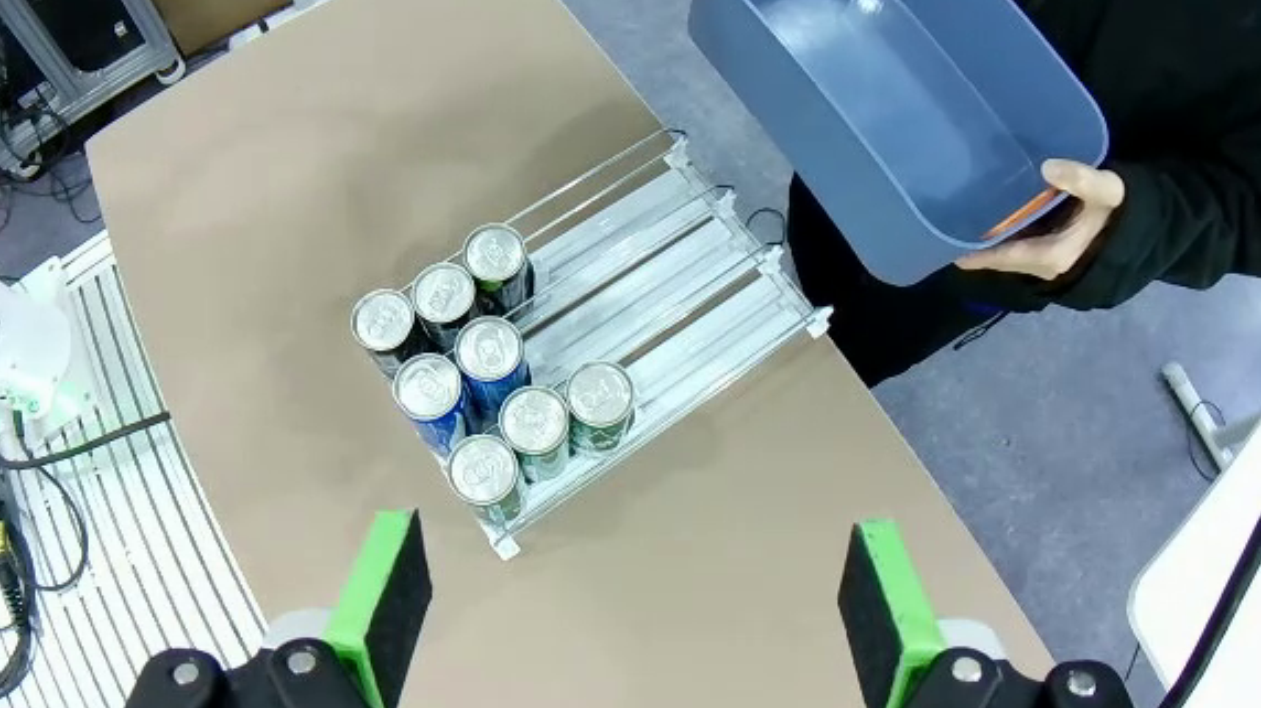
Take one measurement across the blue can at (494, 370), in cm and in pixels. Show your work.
Physical size: about 4.6 cm
Opposite edges: (466, 377), (526, 363)
Size in pixels = sqrt((526 - 466)^2 + (377 - 363)^2) = 62 px
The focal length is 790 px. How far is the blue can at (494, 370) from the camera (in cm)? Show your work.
Distance from the camera = focal length * physical size / size in pixels = 790 * 4.6 / 62 = 58.6 cm
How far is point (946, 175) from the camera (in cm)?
54.1
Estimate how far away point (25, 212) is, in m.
1.720
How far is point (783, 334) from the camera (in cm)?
75.2
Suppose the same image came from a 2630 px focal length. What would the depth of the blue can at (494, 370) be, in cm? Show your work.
Distance from the camera = focal length * physical size / size in pixels = 2630 * 4.6 / 62 = 195.1 cm
